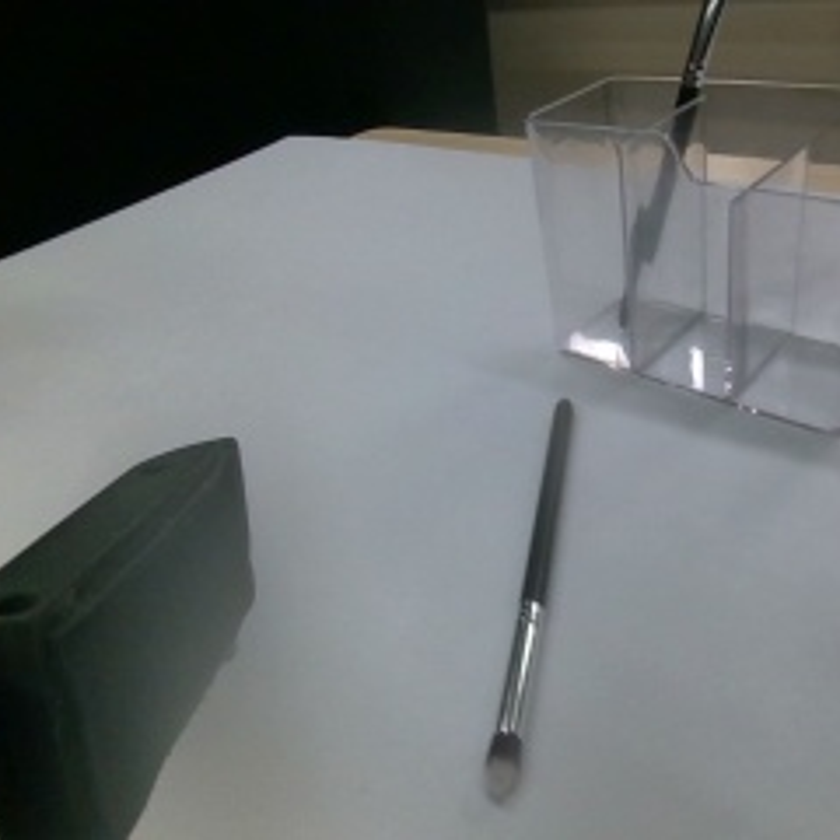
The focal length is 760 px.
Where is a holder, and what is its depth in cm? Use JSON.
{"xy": [733, 201], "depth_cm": 23.6}
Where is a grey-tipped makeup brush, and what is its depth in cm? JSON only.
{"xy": [505, 743], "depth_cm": 18.2}
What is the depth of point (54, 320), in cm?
43.2
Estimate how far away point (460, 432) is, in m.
0.30
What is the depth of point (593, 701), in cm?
19.5
